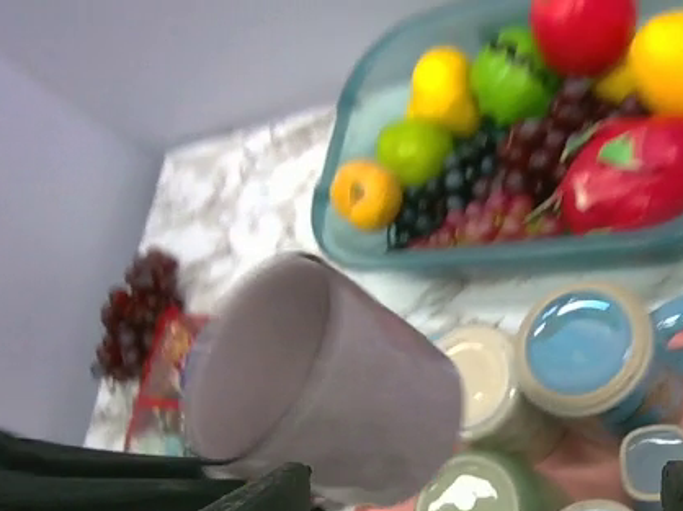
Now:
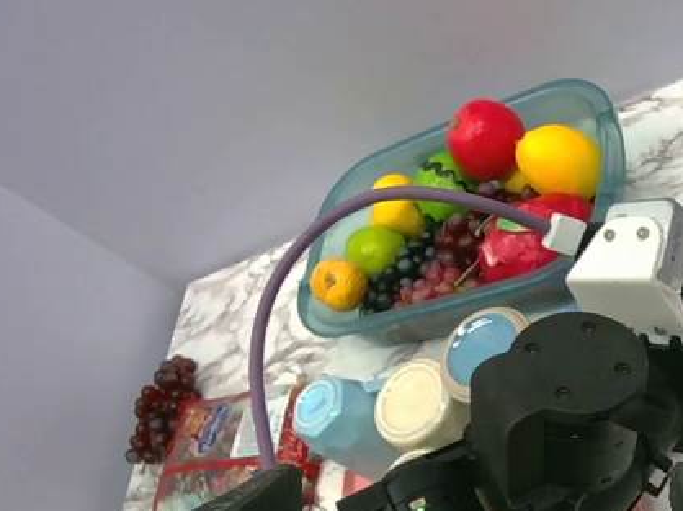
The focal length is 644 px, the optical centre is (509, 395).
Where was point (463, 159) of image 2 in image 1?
[549, 43]
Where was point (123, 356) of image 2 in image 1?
[87, 240]
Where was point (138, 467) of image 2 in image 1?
[106, 383]
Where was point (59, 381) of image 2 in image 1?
[6, 269]
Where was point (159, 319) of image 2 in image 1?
[130, 195]
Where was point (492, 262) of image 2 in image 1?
[583, 204]
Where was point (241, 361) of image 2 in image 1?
[233, 267]
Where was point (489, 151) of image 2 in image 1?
[589, 38]
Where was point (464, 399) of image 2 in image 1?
[549, 409]
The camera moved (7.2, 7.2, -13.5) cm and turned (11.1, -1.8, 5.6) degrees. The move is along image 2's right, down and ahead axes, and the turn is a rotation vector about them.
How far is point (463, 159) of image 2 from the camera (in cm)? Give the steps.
Same point in image 1: (549, 43)
Lens distortion: small
Corrected for the turn = (549, 43) rotated by (-11.1, 1.8, -5.6) degrees = (539, 188)
Shift in x = 539 - 463 = 76 px
Pixels from centre = 539 - 509 = 30 px
Depth = (focal length × move right - pixels from centre × move ahead) / shift = (644 × 7.2 - 30 × (-13.5)) / 76 = (4636.8 - (-405)) / 76 = 5041.8 / 76 = 66.3 cm
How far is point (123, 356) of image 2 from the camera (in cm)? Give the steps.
Same point in image 1: (87, 240)
Lens distortion: too large to triangulate
Depth by eye ≈ 93.7 cm
